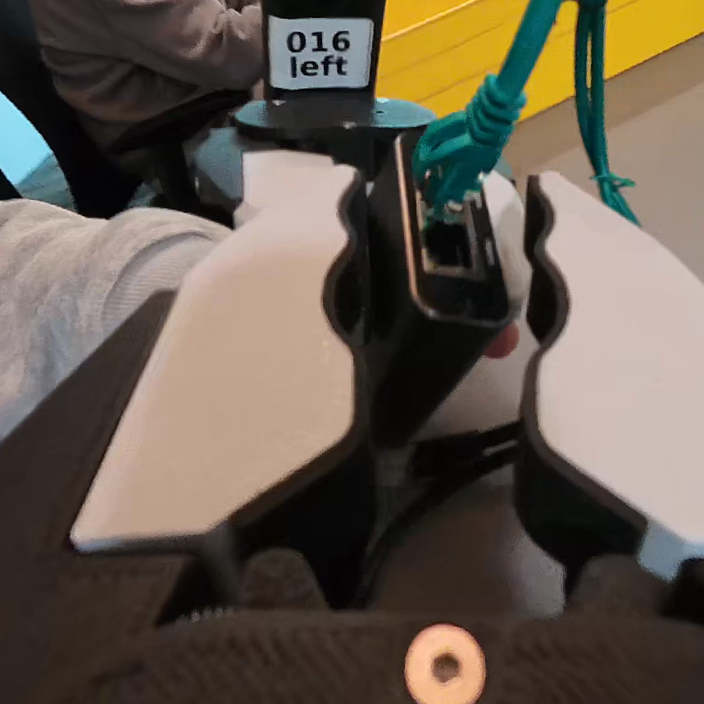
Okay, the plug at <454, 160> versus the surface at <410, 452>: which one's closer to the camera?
the plug at <454, 160>
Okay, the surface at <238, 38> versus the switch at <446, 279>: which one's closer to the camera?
the switch at <446, 279>
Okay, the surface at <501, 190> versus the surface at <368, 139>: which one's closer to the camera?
the surface at <501, 190>
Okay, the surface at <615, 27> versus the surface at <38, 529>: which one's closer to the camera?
the surface at <38, 529>
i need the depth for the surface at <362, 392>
Approximately 82 millimetres.
